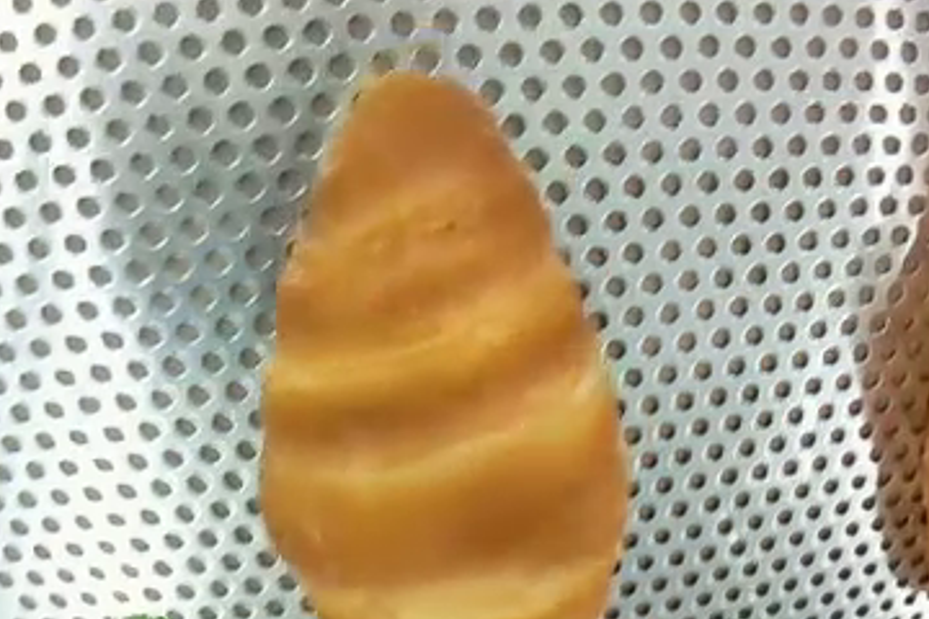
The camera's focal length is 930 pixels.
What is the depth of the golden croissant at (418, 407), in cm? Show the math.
True span ≈ 6.4 cm
Edge pixels: (264, 386), (621, 435)
Apparent span = √((621 − 264)² + (435 − 386)²) = 360 px
Distance = focal length × true span / apparent span = 930 × 6.4 / 360 = 16.5 cm
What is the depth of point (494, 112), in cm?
17.6
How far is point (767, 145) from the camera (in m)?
0.186
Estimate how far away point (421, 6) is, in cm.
16.7
